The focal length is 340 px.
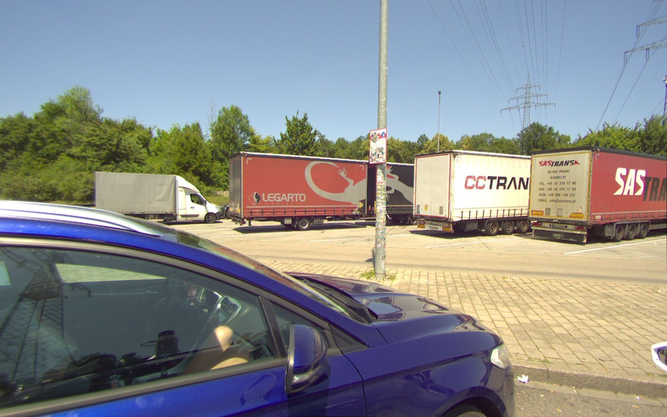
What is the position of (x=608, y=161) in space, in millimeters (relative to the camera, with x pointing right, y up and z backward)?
(12022, 2081, -15074)

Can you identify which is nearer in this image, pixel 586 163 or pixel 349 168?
pixel 586 163

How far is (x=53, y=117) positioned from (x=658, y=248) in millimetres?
57889

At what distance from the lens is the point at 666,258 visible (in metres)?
11.0

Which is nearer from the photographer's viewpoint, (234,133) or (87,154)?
(87,154)

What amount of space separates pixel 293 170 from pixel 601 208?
48.0 ft

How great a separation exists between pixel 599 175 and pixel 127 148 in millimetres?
42739

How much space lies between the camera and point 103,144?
3672cm

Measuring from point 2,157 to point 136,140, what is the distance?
506 inches

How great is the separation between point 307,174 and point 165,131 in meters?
34.3

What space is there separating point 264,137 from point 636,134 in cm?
4197

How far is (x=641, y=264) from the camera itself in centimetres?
947

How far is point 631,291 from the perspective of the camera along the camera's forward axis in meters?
5.79

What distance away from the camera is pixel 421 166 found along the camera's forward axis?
56.9 feet

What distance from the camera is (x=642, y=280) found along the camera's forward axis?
713 centimetres

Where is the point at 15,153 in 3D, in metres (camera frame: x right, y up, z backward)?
(-35.19, 6.12, -37.50)

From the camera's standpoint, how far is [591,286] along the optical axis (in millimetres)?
5977

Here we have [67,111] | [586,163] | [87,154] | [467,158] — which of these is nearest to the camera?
[586,163]

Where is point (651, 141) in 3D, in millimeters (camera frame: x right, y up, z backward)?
(32634, 6933, -35381)

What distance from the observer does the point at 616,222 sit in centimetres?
1594

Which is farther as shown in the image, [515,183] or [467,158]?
[515,183]

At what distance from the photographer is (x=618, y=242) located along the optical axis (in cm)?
1456

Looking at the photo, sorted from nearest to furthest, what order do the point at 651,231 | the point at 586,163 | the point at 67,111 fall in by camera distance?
the point at 586,163
the point at 651,231
the point at 67,111
